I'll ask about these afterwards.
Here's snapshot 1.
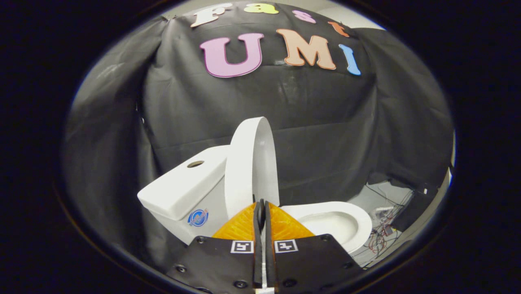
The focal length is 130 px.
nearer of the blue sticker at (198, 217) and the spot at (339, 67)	the blue sticker at (198, 217)
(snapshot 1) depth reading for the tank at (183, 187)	18.9 cm
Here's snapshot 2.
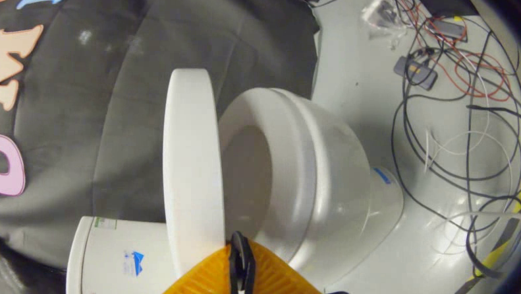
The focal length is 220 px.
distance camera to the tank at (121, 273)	30.6 cm
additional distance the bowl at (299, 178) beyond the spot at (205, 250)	4.9 cm
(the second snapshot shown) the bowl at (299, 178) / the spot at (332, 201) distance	3.6 cm
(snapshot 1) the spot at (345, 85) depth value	59.7 cm
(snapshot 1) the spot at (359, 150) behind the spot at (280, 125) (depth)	15.8 cm
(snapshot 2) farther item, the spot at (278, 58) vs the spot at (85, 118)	the spot at (278, 58)
